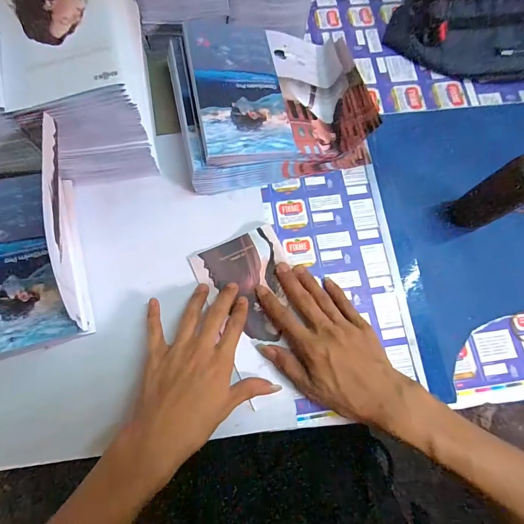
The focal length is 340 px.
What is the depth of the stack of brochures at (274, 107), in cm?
41.5
